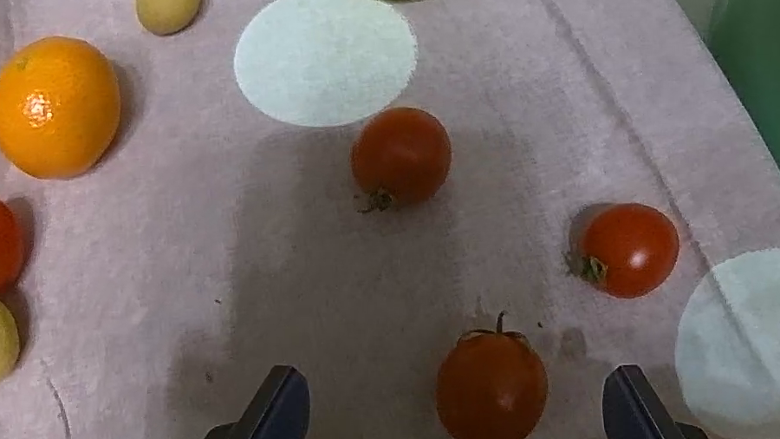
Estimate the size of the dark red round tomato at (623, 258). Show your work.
True size ≈ 2.8 cm
Opposite edges: (607, 292), (650, 206)
Size in pixels = √((650 - 607)² + (292 - 206)²) = 96 px
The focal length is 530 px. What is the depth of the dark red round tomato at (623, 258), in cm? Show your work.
Depth = focal length · true size / size in pixels = 530 · 2.8 / 96 = 15.5 cm
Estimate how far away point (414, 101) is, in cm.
18.0
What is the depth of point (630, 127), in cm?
17.5
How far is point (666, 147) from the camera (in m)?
0.17
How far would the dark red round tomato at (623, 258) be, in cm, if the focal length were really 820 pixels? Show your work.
Depth = focal length · true size / size in pixels = 820 · 2.8 / 96 = 23.9 cm
